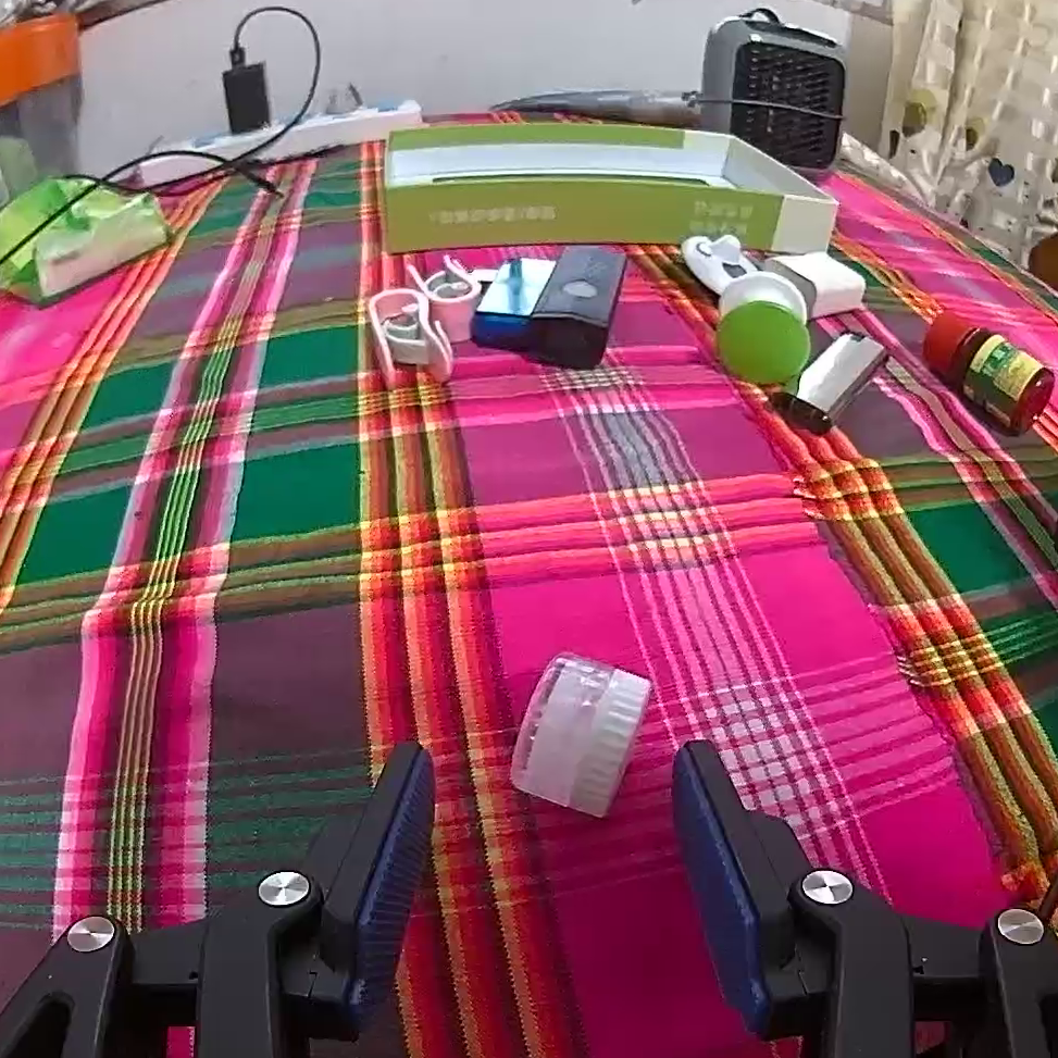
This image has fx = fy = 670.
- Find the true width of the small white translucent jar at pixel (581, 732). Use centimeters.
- 1.9 centimeters
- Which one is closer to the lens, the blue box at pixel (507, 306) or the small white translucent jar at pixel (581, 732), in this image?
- The small white translucent jar
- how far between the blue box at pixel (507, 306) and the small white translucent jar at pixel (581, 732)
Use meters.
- 0.167 meters
